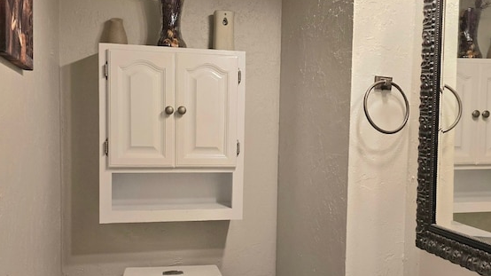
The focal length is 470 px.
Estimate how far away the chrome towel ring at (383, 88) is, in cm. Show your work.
Edges: (386, 76), (386, 135)
Real size ≈ 17.9 cm
Apparent size = 135 - 76 = 59 px
Distance from the camera = focal length × real size / apparent size = 470 × 17.9 / 59 = 142.6 cm
